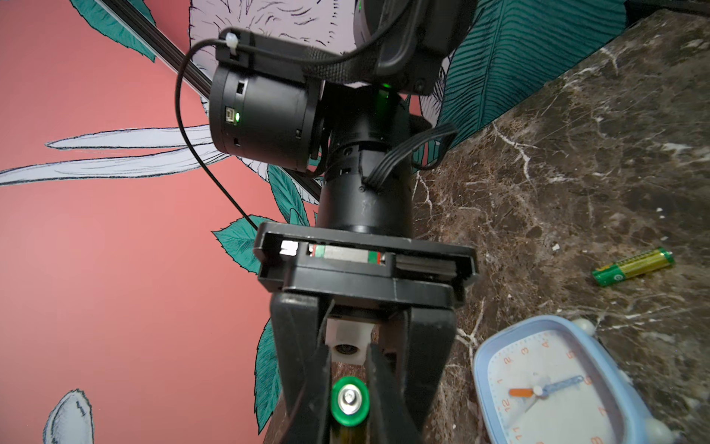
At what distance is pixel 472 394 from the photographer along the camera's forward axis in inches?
9.79

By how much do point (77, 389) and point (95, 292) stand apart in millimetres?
123

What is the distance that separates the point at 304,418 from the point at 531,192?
37.8 centimetres

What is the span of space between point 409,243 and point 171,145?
655mm

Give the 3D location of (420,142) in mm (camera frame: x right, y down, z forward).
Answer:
(34, -40, 133)

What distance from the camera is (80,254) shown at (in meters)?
0.39

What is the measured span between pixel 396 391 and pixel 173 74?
2.789 ft

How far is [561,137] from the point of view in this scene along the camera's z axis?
0.35m

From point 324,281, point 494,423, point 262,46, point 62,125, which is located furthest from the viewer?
point 62,125

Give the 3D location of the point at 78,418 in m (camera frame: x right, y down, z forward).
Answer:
(-0.367, 0.244, 0.329)

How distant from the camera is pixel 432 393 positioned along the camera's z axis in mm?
97

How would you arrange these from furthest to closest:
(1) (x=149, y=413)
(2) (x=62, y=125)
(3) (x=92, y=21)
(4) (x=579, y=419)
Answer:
(3) (x=92, y=21) → (2) (x=62, y=125) → (1) (x=149, y=413) → (4) (x=579, y=419)

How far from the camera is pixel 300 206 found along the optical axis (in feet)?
2.49

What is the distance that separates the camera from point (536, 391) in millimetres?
184

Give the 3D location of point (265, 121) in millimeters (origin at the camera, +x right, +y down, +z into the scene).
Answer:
(-50, -52, 136)

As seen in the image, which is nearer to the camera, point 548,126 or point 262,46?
point 262,46

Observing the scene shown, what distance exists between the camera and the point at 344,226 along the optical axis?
0.406ft

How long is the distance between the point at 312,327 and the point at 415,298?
0.136 feet

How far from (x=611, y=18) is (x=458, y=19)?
1.827 ft

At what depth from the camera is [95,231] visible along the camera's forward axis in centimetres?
41.3

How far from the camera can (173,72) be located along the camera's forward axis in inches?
25.13

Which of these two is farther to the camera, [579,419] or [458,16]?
[579,419]
